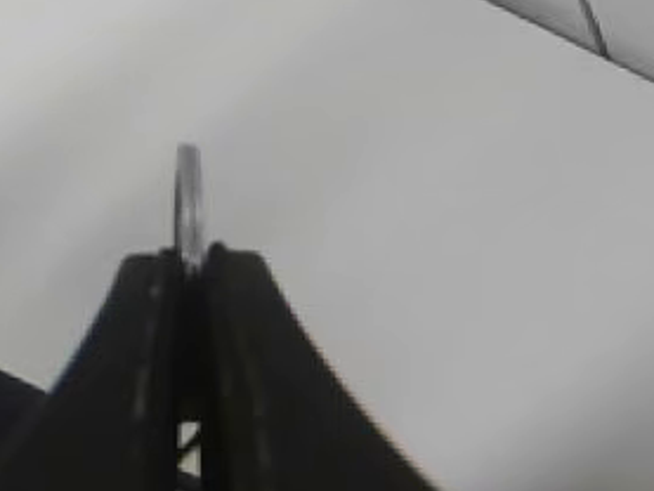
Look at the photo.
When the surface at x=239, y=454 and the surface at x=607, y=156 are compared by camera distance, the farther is the surface at x=607, y=156.
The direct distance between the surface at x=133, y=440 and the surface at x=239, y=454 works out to 0.008 m.
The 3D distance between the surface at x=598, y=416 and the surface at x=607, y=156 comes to 0.086 m.
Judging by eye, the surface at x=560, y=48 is 0.403 m from the camera.
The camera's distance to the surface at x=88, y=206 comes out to 0.471 m.
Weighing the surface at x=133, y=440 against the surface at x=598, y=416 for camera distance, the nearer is the surface at x=133, y=440.
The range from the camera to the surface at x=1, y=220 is 0.493 m.
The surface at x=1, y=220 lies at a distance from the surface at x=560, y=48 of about 0.245 m.
